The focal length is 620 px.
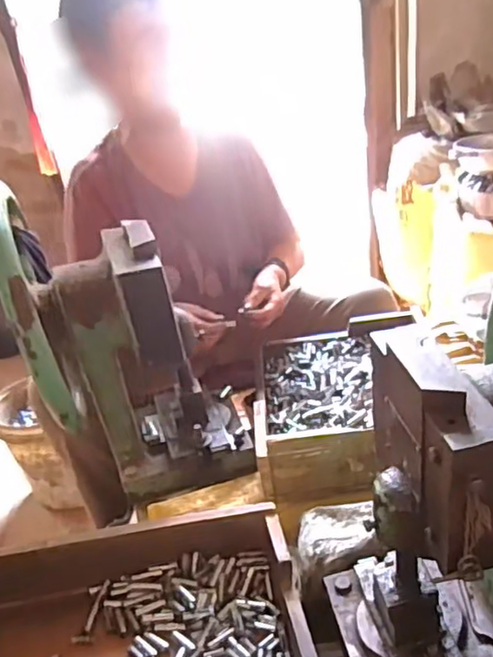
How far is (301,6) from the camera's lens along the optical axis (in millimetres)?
2341

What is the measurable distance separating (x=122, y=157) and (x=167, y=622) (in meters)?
0.960

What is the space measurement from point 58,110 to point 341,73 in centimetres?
95.7

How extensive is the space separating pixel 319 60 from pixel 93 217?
1.343 metres

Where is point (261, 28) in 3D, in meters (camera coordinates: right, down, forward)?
(0.090, -0.994, 2.418)

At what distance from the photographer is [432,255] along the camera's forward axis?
205.7 cm

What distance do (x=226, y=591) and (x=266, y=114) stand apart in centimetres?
207.9

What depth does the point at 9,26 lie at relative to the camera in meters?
2.043

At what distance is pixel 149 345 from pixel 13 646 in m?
0.438

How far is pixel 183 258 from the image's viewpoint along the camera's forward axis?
1.441 m

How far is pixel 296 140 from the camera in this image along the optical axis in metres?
2.541

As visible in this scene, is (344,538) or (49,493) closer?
(344,538)

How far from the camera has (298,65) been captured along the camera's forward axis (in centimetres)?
243.6

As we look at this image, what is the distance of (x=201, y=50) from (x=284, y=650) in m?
2.214

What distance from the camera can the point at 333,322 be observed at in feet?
4.812

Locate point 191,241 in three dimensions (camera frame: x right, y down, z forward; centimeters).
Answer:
(-9.9, -16.5, 142.8)

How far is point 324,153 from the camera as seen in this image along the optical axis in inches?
99.16

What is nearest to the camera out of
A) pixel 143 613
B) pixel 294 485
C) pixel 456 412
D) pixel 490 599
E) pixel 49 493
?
pixel 456 412

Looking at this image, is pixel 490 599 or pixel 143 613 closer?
pixel 490 599

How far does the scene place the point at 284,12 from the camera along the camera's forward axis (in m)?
2.354

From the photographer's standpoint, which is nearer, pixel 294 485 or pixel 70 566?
pixel 70 566

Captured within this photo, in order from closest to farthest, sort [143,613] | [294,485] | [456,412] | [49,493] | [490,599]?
1. [456,412]
2. [490,599]
3. [143,613]
4. [294,485]
5. [49,493]

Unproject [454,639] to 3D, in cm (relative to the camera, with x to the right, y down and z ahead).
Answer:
(23.4, 35.4, 62.4)
